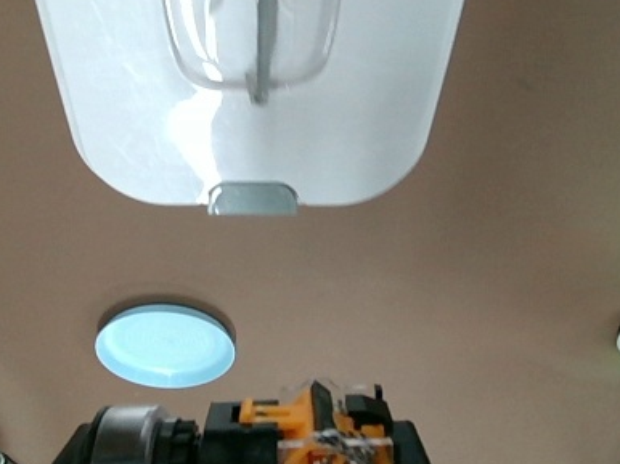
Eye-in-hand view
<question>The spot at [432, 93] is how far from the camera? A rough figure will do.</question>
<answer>39 cm</answer>
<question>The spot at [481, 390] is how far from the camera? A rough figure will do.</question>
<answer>100 cm</answer>
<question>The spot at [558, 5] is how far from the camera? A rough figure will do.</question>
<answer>52 cm</answer>
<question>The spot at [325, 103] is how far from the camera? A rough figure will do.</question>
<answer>40 cm</answer>
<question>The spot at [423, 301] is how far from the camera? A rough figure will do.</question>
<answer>82 cm</answer>
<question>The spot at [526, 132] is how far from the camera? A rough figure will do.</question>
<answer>62 cm</answer>
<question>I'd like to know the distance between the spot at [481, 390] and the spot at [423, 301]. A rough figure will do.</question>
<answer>28 cm</answer>
